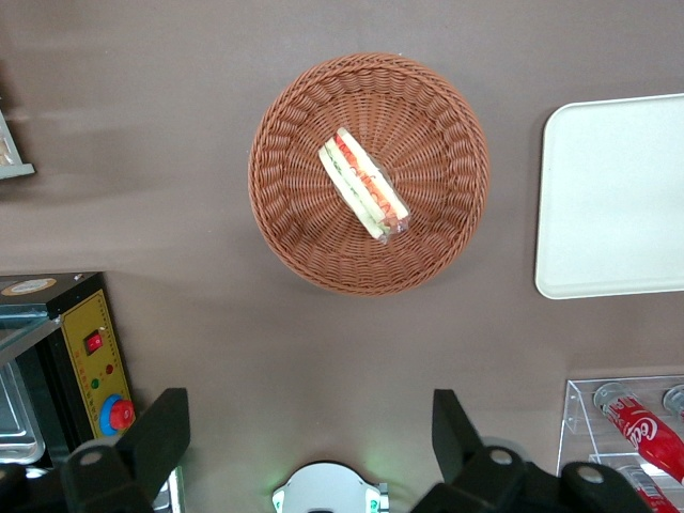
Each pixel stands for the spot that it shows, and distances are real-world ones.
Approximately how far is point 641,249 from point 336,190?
0.434 m

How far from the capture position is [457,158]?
1.700 feet

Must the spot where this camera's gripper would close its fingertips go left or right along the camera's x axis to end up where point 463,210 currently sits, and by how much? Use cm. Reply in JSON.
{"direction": "right", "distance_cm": 16.1}

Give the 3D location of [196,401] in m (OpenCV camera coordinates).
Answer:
(-0.244, 0.229, 0.678)

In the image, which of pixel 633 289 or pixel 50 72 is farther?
pixel 633 289

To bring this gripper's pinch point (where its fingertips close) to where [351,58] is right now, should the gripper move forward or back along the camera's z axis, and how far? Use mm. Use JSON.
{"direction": "forward", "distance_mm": 293}

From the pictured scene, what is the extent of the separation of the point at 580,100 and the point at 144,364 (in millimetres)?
731

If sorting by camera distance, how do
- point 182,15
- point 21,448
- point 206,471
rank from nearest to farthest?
point 182,15, point 21,448, point 206,471

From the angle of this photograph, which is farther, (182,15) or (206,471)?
(206,471)

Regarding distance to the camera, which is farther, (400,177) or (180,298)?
(180,298)

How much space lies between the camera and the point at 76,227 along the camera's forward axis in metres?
0.589

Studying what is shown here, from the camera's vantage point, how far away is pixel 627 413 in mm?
577

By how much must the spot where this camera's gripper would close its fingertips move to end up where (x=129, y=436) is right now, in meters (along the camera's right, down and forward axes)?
(-0.048, -0.004, -0.049)

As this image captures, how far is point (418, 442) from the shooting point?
692mm

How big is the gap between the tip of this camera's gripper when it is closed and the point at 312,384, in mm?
519

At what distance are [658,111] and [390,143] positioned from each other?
338mm

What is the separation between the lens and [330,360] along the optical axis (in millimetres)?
647

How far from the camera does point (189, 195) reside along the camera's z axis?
1.869ft

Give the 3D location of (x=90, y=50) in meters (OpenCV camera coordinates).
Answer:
(-0.319, -0.265, 0.516)

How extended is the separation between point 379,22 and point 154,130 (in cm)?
31.9

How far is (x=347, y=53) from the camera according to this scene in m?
0.509

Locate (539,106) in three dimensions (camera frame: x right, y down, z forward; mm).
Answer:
(246, -197, 521)

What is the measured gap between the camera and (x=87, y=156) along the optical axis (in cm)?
55.7

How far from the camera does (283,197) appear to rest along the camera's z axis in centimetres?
54.9

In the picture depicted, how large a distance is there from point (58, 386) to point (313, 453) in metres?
0.398

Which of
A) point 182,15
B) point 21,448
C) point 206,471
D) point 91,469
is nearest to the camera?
point 91,469

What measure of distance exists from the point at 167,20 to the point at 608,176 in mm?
596
